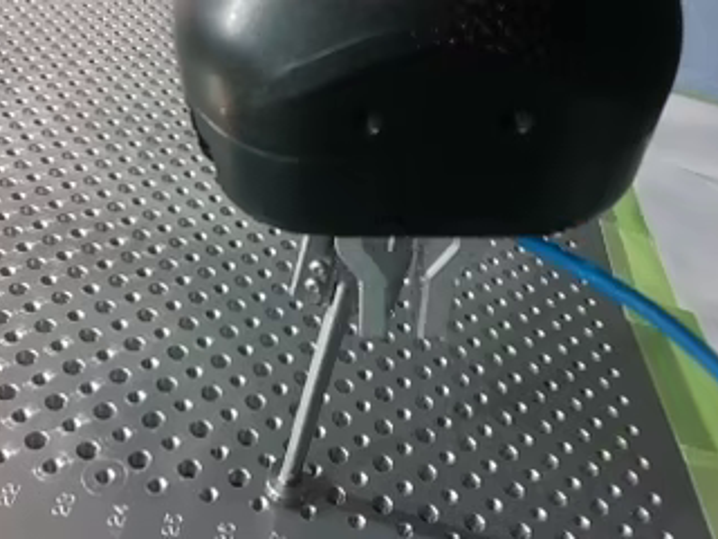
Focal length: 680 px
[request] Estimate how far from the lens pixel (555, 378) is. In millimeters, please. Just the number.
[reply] 365
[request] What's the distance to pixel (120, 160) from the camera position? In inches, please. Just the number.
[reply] 16.9
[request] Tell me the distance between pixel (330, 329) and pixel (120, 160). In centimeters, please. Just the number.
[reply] 27.0
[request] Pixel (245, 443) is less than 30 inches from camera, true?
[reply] Yep.
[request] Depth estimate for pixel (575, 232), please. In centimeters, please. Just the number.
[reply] 48.9
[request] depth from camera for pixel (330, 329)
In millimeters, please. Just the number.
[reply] 216
